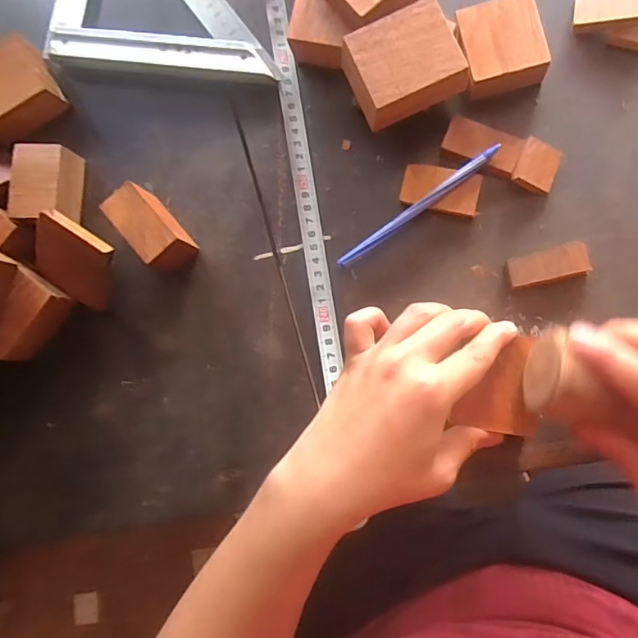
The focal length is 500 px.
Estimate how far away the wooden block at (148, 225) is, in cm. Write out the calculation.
Edges: (117, 189), (182, 267)
Real size ≈ 7.3 cm
Apparent size = sqrt((182 - 117)^2 + (267 - 189)^2) = 102 px
Distance = focal length * real size / apparent size = 500 * 7.3 / 102 = 35.8 cm
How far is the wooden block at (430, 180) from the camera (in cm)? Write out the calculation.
Edges: (402, 180), (479, 197)
Real size ≈ 5.7 cm
Apparent size = sqrt((479 - 402)^2 + (197 - 180)^2) = 79 px
Distance = focal length * real size / apparent size = 500 * 5.7 / 79 = 36.1 cm
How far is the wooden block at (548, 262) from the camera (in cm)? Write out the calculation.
Edges: (506, 274), (589, 256)
Real size ≈ 5.9 cm
Apparent size = sqrt((589 - 506)^2 + (274 - 256)^2) = 85 px
Distance = focal length * real size / apparent size = 500 * 5.9 / 85 = 34.7 cm
